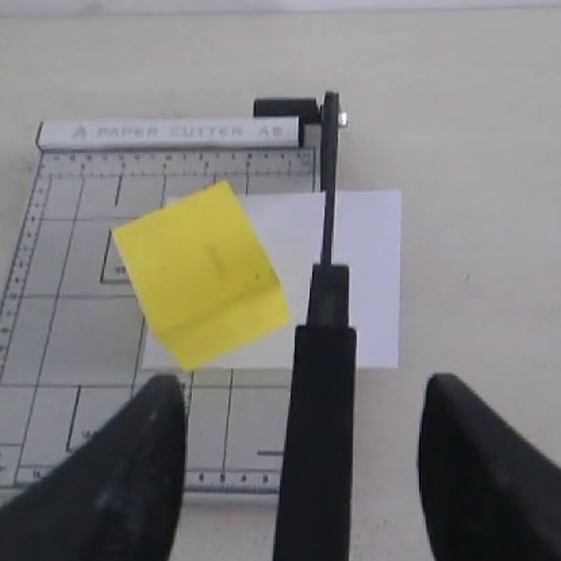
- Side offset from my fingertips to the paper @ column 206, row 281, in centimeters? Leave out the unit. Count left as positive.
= +4.3
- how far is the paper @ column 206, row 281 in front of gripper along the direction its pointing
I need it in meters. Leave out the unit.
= 0.171
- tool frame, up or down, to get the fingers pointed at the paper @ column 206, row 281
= down
